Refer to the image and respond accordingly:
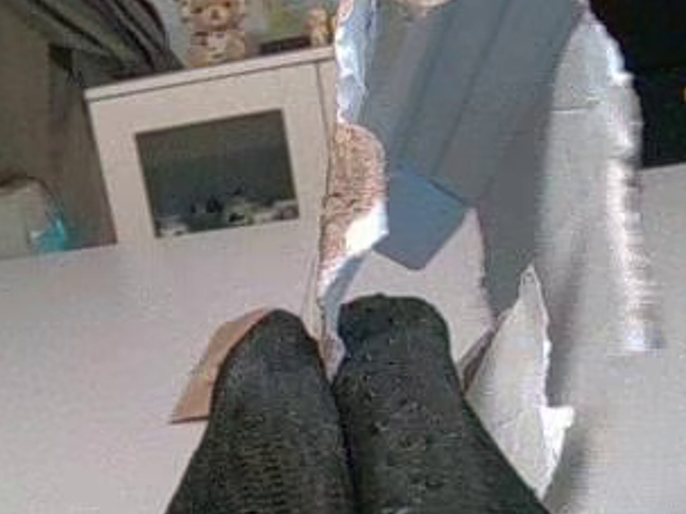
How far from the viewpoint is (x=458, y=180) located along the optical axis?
5.80 inches

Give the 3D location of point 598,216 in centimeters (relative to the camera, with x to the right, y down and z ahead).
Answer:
(3.1, -0.5, 11.8)

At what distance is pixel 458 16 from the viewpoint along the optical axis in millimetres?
125

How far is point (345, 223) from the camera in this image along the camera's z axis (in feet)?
0.349

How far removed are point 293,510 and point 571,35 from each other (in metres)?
0.087

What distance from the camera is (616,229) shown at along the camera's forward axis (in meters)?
0.114

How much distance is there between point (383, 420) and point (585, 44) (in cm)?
7.3

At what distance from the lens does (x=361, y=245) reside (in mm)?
103

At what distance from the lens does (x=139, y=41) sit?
164.7 centimetres

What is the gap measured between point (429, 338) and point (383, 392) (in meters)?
0.017

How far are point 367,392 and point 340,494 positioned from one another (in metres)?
0.014

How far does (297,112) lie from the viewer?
139.4cm

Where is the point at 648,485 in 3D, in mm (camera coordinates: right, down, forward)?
(128, 97, 400)

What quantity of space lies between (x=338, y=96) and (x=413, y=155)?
0.087ft

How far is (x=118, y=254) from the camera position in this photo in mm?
998

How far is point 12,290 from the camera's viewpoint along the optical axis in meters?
0.909

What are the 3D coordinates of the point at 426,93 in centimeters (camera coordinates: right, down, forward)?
(1.1, -2.3, 13.2)
